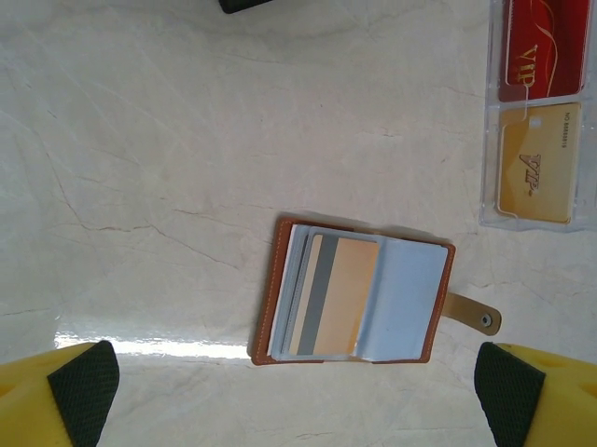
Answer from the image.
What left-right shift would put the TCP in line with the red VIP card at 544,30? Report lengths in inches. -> right by 7.2in
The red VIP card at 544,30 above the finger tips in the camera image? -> yes
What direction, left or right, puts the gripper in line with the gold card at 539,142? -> right
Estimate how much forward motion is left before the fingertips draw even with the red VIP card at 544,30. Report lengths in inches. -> 9.1in
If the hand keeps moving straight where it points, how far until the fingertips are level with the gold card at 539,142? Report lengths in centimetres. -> 21.0cm
